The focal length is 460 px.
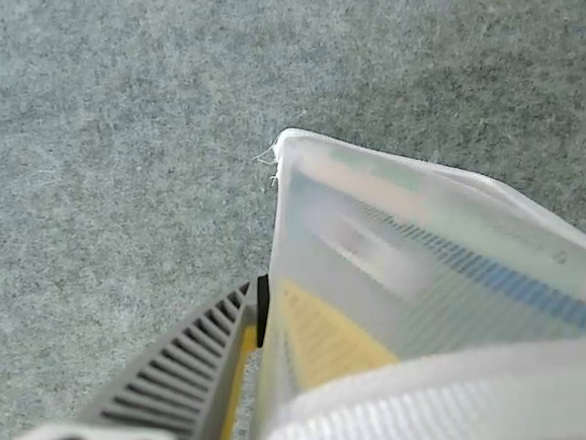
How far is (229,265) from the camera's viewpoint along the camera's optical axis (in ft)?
0.791

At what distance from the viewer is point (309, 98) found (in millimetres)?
229

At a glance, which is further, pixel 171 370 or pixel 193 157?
pixel 193 157

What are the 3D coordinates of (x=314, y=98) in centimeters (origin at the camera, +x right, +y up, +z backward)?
(1.1, 6.1, -22.9)

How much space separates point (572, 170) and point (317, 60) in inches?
5.37

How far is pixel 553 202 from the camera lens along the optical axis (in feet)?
0.763

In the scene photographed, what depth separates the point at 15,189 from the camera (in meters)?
0.232

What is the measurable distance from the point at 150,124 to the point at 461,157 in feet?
0.499

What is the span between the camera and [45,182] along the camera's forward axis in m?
0.231

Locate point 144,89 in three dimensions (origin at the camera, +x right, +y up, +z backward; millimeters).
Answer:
(-70, 61, -217)

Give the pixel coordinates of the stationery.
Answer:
[324, 336]

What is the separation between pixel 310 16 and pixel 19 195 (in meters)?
0.169

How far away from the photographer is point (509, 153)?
22.5 centimetres

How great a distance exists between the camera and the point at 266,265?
24.0 centimetres

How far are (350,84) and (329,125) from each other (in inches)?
0.90

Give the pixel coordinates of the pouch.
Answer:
(415,275)

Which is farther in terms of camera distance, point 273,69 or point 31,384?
point 31,384

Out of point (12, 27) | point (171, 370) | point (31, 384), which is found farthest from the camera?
point (31, 384)

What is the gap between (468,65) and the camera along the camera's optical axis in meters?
0.215
